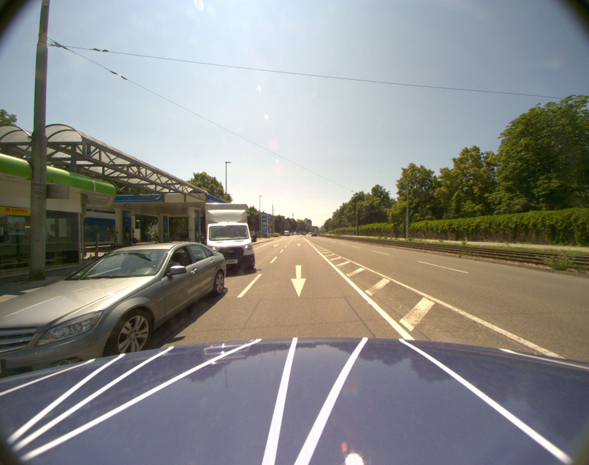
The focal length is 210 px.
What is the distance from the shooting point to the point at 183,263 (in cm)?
444

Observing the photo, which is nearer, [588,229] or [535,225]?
[588,229]

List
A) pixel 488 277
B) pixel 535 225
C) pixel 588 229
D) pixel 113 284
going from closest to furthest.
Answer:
pixel 113 284
pixel 488 277
pixel 588 229
pixel 535 225

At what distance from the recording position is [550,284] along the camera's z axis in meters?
6.28

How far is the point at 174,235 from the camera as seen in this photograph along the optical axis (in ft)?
174

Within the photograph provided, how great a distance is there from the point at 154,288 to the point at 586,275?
12086mm

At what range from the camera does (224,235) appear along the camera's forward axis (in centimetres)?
1008

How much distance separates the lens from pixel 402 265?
31.8 feet

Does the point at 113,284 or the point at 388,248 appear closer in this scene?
the point at 113,284

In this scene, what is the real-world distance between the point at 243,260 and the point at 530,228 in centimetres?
2579

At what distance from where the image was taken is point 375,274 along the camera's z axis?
308 inches

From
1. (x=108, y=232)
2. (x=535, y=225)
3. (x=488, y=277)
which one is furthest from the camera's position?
(x=108, y=232)

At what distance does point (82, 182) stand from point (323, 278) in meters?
10.3

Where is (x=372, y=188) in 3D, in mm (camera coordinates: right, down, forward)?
(27575, -16544, 74044)

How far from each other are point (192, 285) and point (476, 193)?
141ft

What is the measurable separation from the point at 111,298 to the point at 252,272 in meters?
6.58

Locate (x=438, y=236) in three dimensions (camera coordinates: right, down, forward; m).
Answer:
(21.58, 0.29, 31.28)

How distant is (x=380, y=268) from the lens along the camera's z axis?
8.98 metres

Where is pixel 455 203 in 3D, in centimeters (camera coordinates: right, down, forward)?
(2325, -454, 2999)

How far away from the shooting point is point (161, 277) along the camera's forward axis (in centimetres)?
400

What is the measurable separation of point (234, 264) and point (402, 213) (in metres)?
40.1

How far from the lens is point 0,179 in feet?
20.5

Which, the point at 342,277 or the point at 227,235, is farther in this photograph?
the point at 227,235
